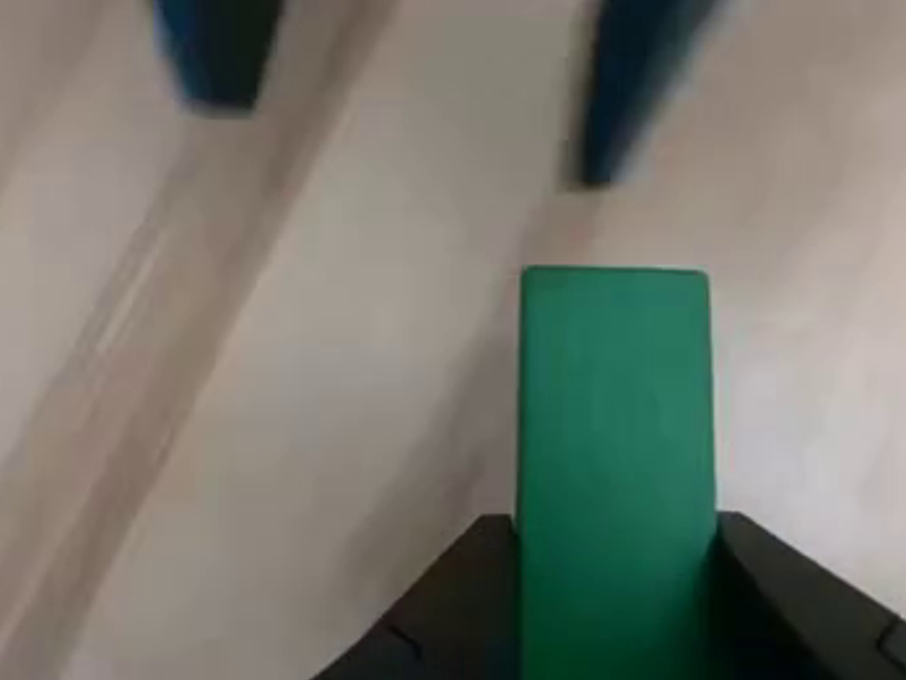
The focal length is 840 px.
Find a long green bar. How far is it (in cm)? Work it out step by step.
Position in the image: (616, 486)
Endpoints: (523, 567), (704, 567)
Size in pixels = 704 - 523 = 181 px
Real size ≈ 2.0 cm
Distance from the camera = focal length * real size / size in pixels = 840 * 2.0 / 181 = 9.3 cm
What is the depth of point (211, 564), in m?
0.127
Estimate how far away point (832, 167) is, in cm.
14.0
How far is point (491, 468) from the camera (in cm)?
13.0
